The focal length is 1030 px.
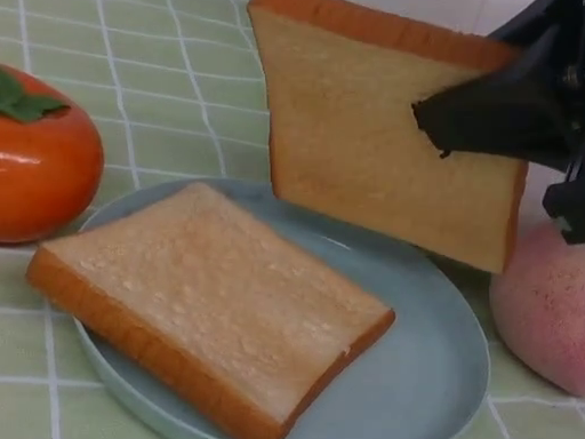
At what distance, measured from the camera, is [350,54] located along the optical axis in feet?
1.337

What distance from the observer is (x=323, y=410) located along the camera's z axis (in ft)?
1.334

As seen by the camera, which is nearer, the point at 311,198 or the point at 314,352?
the point at 314,352

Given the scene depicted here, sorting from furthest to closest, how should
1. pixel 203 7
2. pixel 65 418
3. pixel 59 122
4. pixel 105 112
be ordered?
pixel 203 7, pixel 105 112, pixel 59 122, pixel 65 418

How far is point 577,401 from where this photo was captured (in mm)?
472

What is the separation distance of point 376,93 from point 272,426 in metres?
0.140

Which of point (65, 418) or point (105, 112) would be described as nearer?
point (65, 418)

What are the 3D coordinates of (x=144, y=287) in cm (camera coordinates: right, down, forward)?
(-5.6, 2.6, 39.4)

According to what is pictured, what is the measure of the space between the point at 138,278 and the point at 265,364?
0.059 meters

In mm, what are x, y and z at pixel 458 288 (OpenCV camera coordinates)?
(85, 35, 522)

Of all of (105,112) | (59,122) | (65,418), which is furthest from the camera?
(105,112)

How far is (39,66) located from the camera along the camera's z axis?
58.4 centimetres

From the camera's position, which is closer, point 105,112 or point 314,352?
point 314,352

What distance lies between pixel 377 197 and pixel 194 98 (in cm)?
19.5

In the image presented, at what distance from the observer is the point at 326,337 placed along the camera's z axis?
40.7 cm

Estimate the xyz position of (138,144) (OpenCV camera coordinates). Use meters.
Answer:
(-0.080, -0.039, 0.544)

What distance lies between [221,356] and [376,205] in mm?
112

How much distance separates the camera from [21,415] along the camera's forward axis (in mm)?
367

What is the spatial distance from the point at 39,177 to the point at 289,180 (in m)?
0.113

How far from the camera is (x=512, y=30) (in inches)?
14.85

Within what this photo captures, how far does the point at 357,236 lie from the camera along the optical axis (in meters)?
0.503

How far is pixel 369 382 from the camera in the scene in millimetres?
429

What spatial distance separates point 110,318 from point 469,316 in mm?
174
